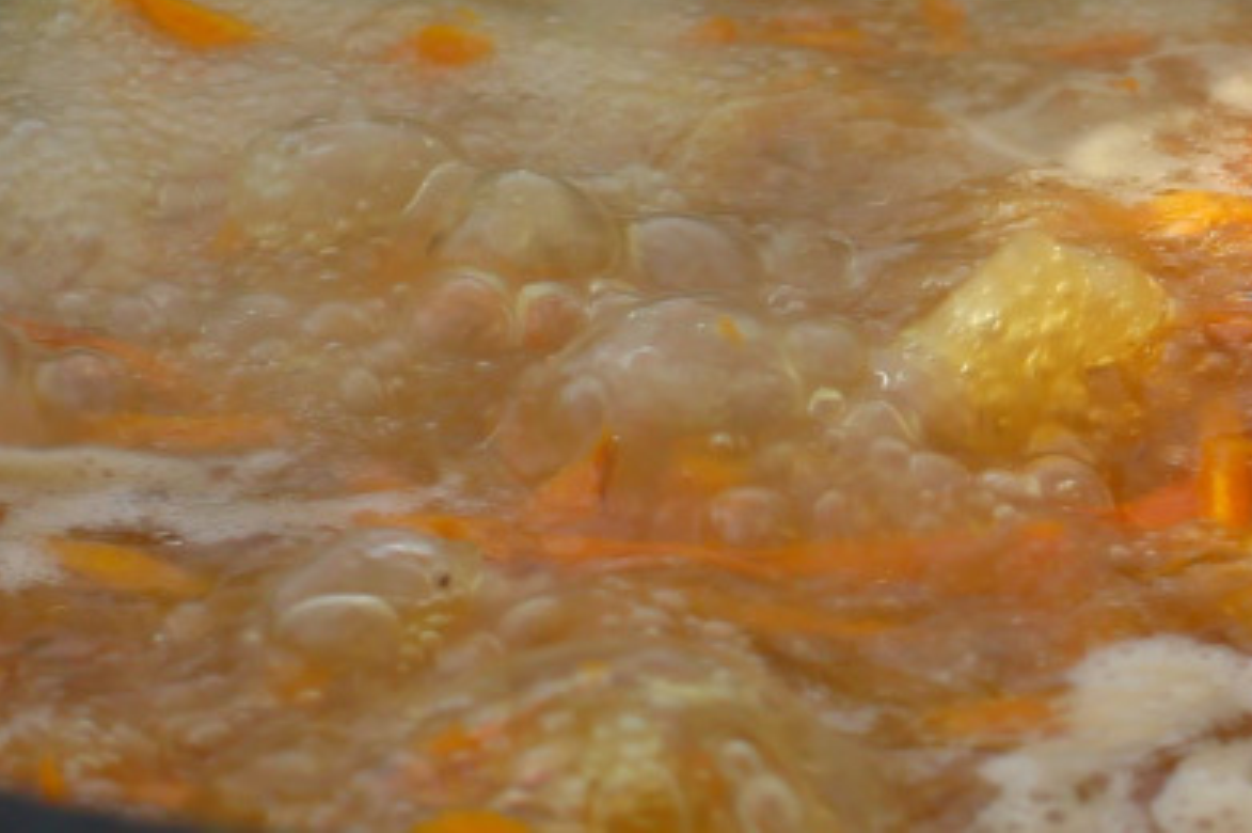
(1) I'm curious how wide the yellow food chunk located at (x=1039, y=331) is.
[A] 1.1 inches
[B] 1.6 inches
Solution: [B]
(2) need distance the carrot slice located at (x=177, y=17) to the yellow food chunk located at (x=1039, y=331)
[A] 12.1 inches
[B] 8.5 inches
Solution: [B]
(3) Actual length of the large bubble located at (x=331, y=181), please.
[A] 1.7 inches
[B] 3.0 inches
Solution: [A]
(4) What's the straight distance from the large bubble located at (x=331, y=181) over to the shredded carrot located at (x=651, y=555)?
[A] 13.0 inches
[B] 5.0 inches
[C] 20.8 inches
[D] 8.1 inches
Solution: [B]
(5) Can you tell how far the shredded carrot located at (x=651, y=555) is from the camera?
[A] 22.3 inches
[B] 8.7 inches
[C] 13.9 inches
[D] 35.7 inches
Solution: [A]
